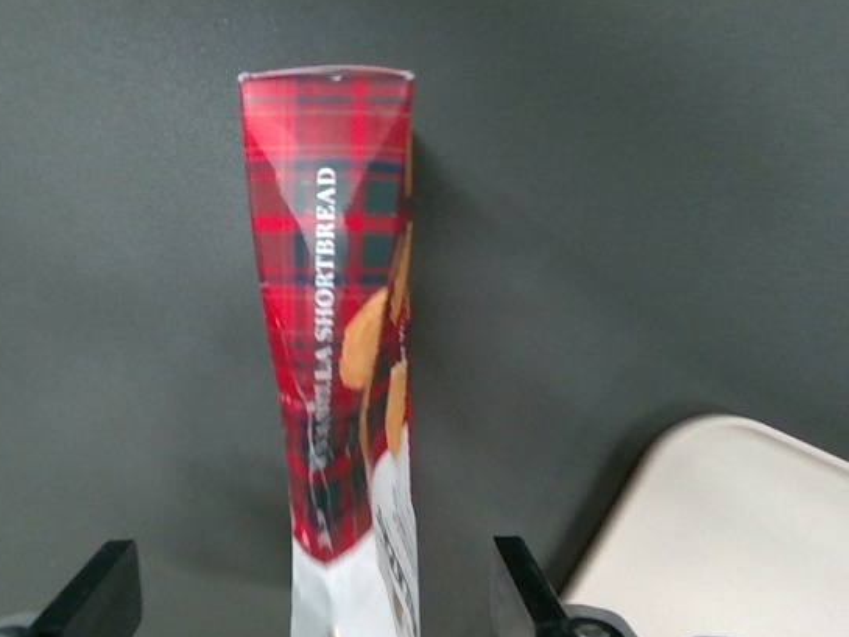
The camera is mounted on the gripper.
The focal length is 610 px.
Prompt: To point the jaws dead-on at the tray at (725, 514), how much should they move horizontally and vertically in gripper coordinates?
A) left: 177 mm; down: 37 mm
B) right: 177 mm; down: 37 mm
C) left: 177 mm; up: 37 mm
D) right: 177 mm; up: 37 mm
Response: B

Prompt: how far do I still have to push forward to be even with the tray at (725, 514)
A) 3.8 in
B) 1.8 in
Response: A

